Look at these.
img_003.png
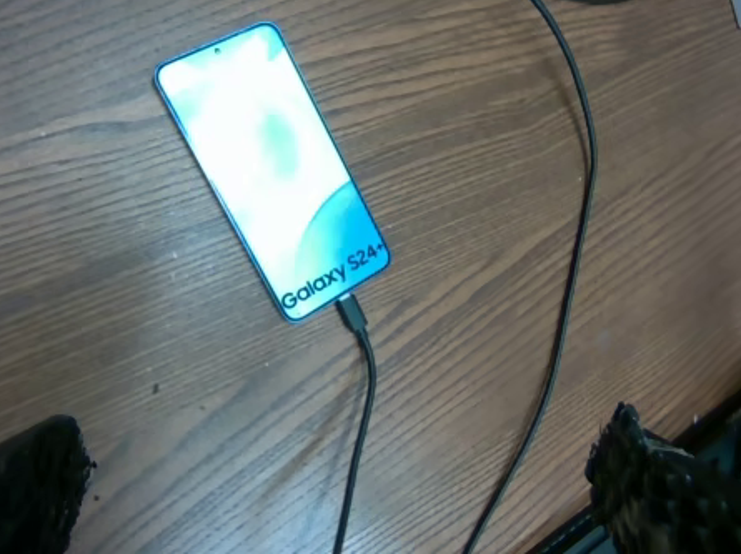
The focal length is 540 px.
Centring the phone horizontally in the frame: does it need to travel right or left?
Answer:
right
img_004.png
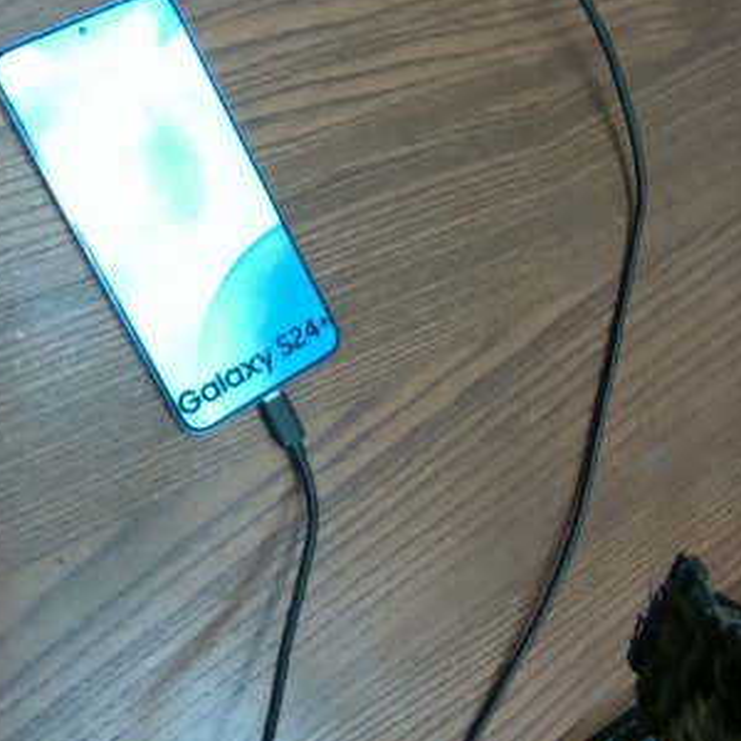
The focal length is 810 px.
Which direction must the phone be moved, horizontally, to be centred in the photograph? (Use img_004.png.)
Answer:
right
